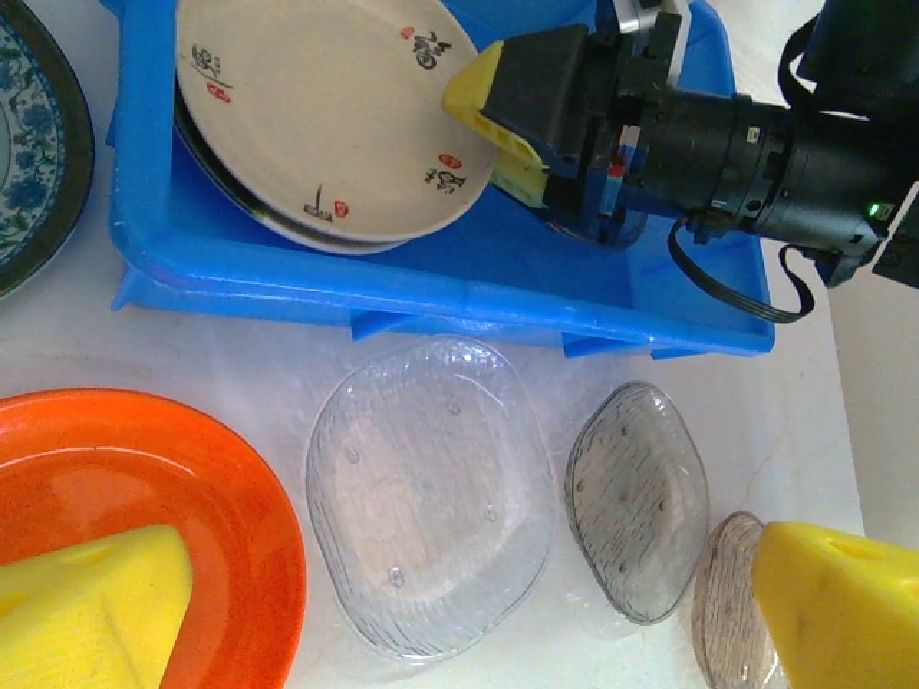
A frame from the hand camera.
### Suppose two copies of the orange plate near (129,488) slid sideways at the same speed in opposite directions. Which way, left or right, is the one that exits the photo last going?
right

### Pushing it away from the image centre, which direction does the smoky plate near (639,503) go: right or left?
right

